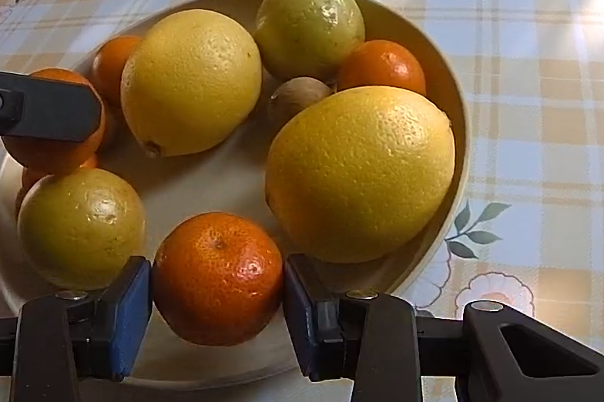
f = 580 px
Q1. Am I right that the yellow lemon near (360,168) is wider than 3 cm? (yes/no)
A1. yes

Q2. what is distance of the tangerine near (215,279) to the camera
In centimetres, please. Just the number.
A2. 12.4

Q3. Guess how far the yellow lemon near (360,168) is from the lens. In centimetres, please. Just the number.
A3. 16.0

